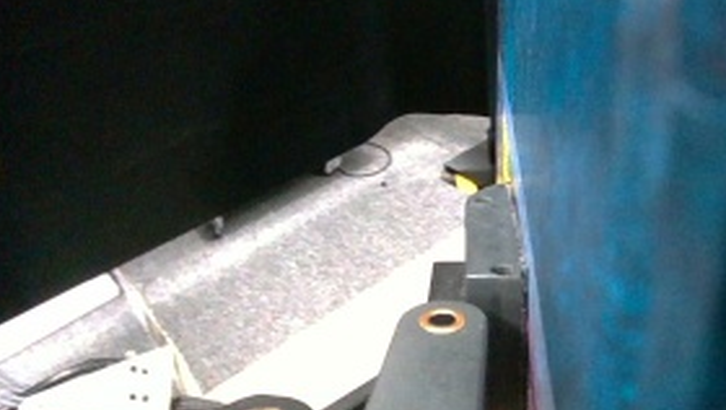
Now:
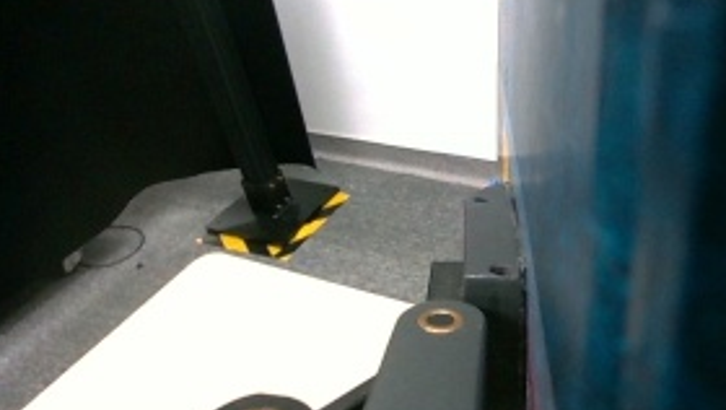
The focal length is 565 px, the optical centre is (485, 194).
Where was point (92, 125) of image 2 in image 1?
[380, 49]
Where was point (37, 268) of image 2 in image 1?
[305, 163]
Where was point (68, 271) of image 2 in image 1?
[328, 172]
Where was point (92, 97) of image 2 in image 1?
[387, 24]
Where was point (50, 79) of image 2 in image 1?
[361, 1]
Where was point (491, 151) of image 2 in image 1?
out of view
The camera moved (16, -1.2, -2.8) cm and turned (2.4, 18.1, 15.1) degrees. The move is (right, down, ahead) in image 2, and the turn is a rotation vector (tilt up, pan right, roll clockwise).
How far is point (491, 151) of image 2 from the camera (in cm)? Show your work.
Match in image 1: out of view, so can't triangulate
Depth by eye ≈ 172.6 cm
